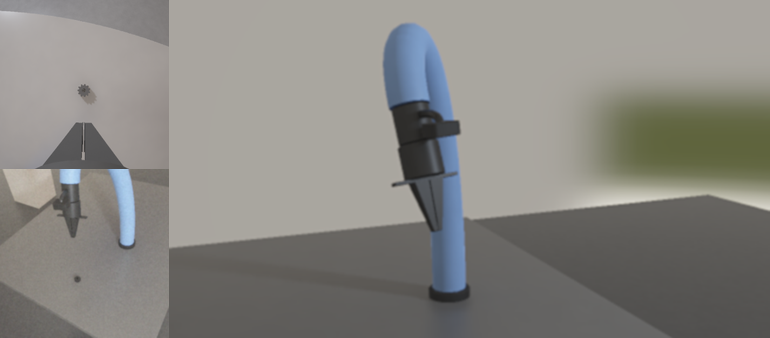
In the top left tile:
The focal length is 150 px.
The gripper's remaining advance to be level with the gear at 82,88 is 216 mm.
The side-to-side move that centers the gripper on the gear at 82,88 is 5 mm left.
